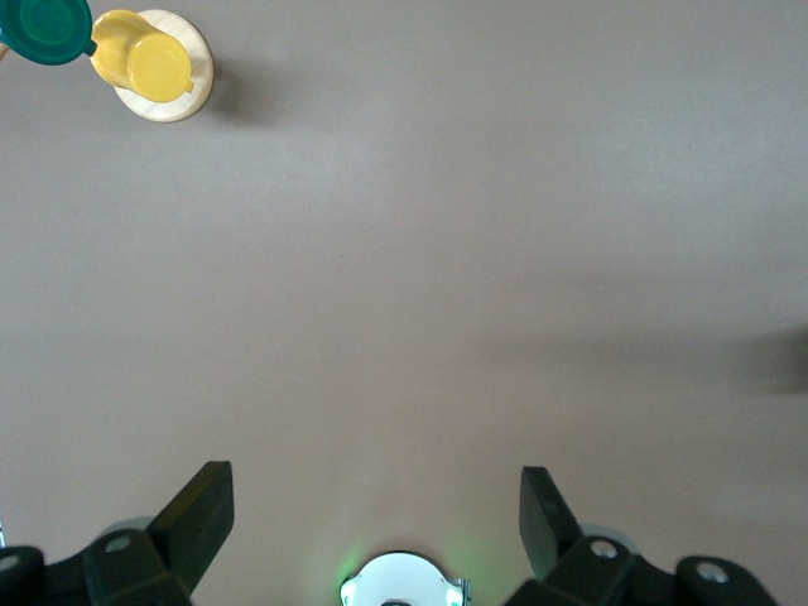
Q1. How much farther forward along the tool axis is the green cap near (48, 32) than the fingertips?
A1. 20.9 centimetres.

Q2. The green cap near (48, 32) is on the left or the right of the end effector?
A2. Left.

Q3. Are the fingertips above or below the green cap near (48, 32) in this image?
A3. Below.

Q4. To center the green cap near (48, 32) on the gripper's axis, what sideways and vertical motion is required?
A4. 24.9 centimetres left, 24.4 centimetres up.

